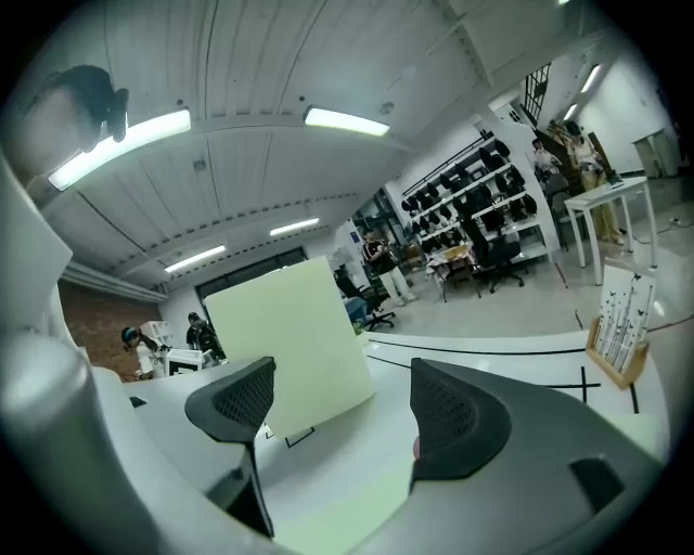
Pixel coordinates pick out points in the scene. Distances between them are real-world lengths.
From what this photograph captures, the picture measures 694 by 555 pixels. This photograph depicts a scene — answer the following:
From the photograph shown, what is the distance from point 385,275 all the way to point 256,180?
2664mm

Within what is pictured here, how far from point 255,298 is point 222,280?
4.991m

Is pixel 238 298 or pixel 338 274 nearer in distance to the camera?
pixel 238 298

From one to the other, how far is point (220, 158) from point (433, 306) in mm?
3475

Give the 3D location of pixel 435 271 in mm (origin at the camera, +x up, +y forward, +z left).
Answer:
(86, 2171, -1313)

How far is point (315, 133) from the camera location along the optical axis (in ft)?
5.634

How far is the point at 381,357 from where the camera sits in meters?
0.457

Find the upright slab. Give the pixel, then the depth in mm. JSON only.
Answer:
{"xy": [295, 345], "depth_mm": 288}

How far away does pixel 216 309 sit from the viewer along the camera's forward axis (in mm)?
249

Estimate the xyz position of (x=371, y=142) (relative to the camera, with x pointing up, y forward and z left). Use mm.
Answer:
(2259, 2270, -465)

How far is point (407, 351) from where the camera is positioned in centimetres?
41.8

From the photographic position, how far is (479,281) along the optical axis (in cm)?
213.3

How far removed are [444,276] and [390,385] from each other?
2.397 meters

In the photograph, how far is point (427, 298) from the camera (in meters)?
2.698

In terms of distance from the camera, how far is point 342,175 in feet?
9.618

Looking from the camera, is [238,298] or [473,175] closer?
[238,298]

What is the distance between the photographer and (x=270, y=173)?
2.084m

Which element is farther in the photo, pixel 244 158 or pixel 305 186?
pixel 305 186
